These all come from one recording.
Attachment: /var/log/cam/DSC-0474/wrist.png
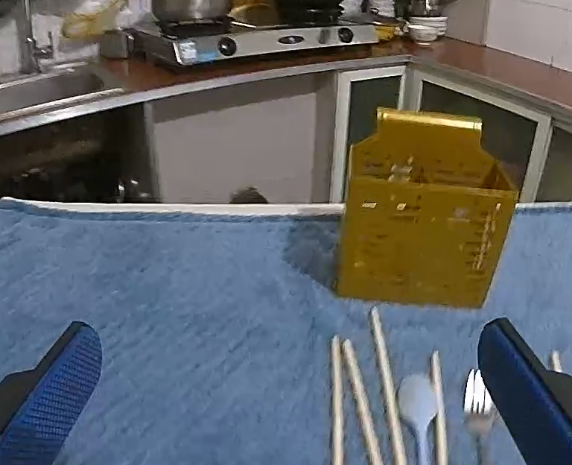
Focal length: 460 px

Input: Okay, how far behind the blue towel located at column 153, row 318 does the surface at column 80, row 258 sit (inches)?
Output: The gap is 2.6 in.
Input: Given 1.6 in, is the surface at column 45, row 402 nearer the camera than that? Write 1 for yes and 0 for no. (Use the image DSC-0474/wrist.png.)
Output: 0
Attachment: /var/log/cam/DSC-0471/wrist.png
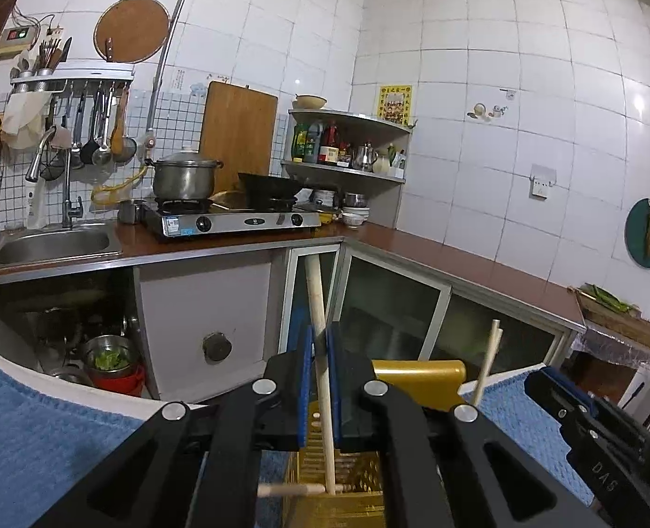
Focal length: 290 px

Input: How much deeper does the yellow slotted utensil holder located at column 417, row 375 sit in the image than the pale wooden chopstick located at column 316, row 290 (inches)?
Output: Something like 2.4 in.
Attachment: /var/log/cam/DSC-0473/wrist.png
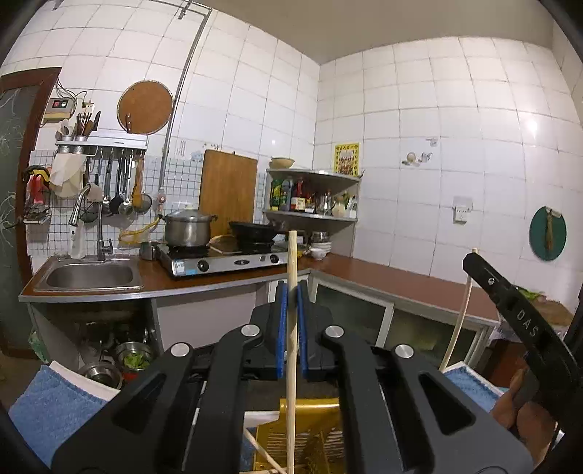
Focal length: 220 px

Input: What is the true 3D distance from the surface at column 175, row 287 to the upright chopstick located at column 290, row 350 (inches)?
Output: The distance is about 32.7 in.
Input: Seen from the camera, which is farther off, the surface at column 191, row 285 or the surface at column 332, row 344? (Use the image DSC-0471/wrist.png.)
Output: That's the surface at column 191, row 285.
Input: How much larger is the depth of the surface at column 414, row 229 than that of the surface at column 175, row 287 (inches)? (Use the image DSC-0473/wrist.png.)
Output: It's 25.1 in deeper.
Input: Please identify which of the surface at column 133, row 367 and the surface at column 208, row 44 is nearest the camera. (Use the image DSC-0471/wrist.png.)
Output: Pretty sure it's the surface at column 133, row 367.
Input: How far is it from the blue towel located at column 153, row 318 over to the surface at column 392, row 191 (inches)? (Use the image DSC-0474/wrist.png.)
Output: They're about 9.4 in apart.
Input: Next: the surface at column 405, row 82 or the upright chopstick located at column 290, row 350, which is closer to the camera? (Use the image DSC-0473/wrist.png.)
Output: That's the upright chopstick located at column 290, row 350.
